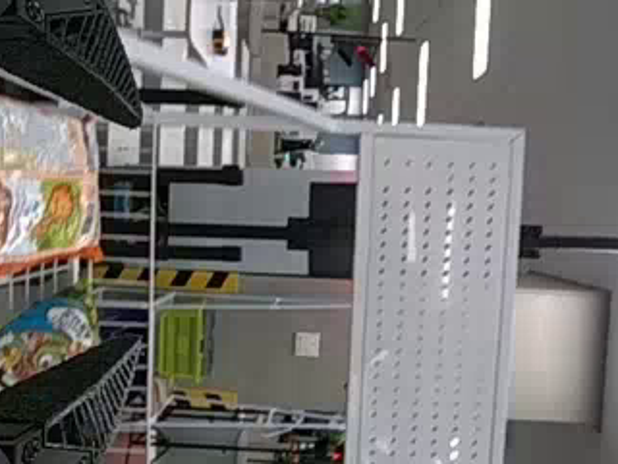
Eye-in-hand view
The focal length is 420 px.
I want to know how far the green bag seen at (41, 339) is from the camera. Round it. Somewhere near 38 cm.
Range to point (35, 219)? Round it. Looks like 35 cm.
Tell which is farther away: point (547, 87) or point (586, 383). Point (547, 87) is further.
